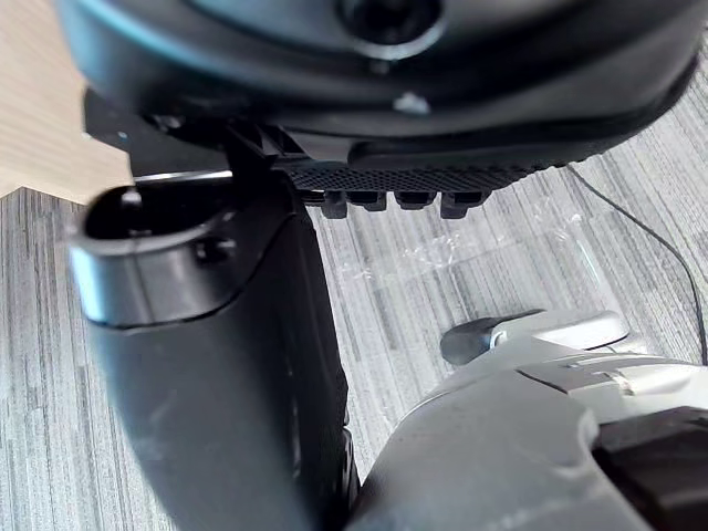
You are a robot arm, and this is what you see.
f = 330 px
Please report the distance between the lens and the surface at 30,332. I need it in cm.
83.6
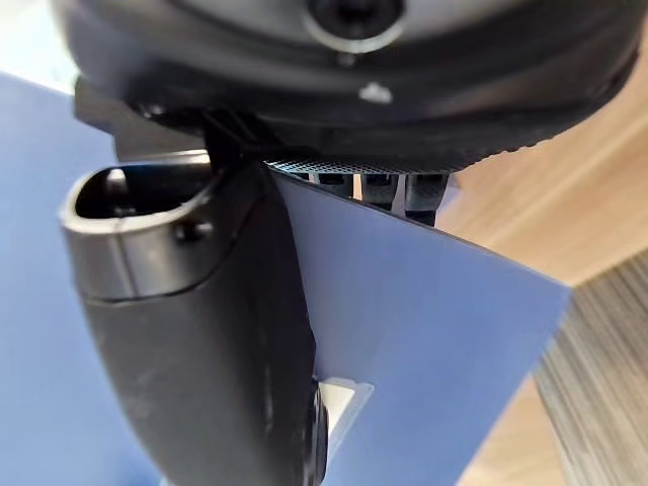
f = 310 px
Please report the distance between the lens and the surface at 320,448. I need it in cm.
8.8
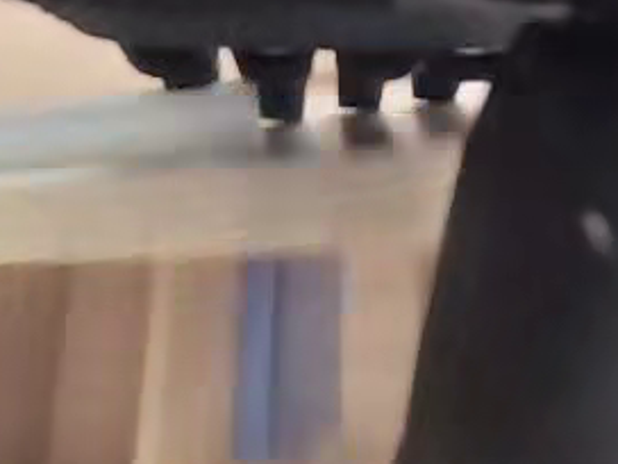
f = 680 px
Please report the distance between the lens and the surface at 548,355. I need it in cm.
5.2
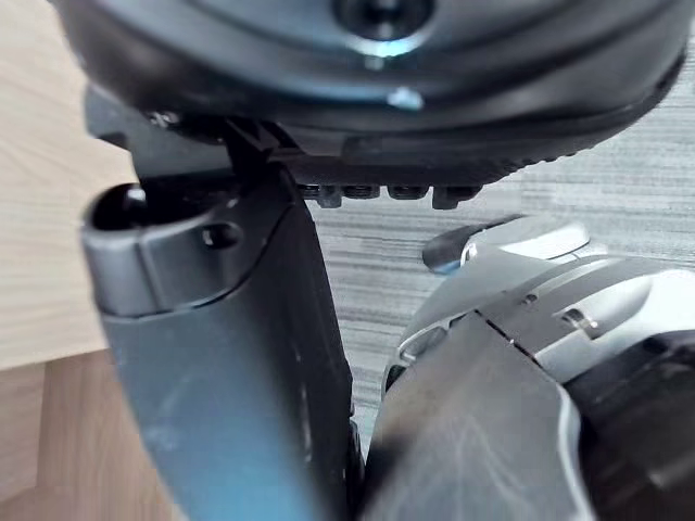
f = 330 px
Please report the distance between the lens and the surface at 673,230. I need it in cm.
47.9
